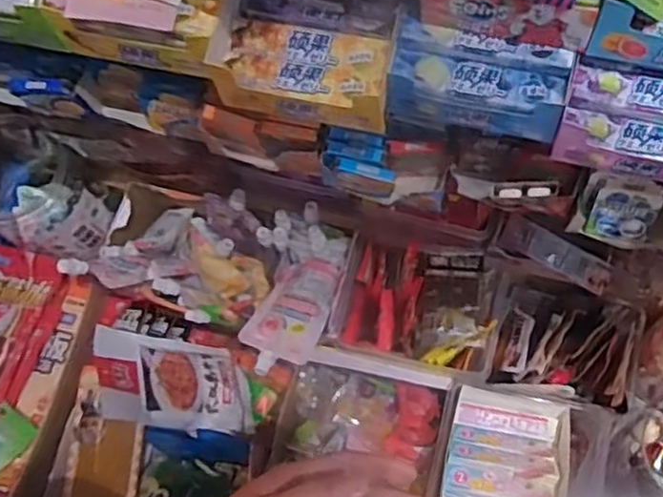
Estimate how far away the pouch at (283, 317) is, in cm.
84.4
